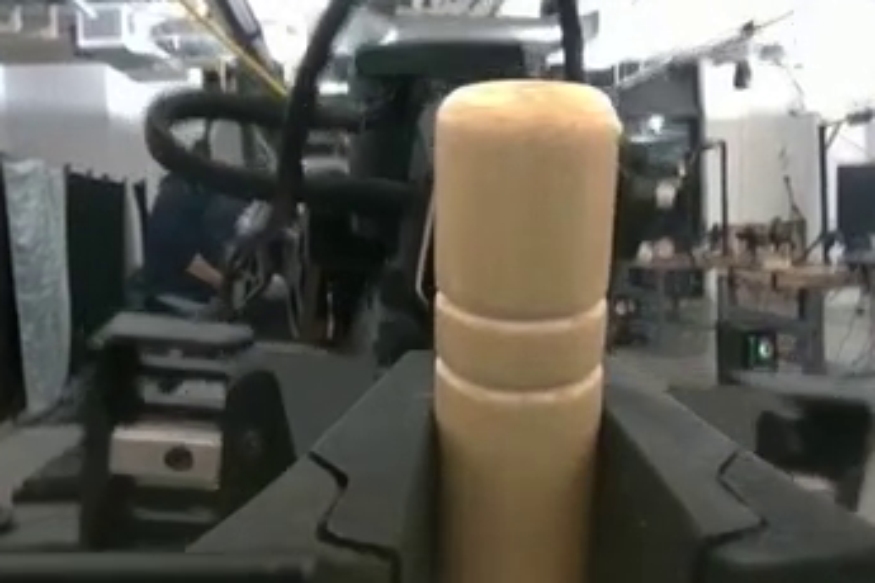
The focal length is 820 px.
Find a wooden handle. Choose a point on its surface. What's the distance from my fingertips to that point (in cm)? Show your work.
Where the fingertips would meet: at (501, 383), depth ≈ 10.9 cm
Wooden handle: at (521, 340), depth ≈ 7.7 cm
Ahead = object depth − fingertip depth = 7.7 − 10.9 = -3.2 cm
Right of the fingertips ≈ -0.1 cm
Down from the fingertips ≈ -0.9 cm
Total distance = √(ahead² + right² + down²) = √((-3.2)² + (-0.1)² + (-0.9)²) = 3.3 cm
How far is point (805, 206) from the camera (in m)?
5.754
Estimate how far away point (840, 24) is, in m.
5.641
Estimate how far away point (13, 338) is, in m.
4.889
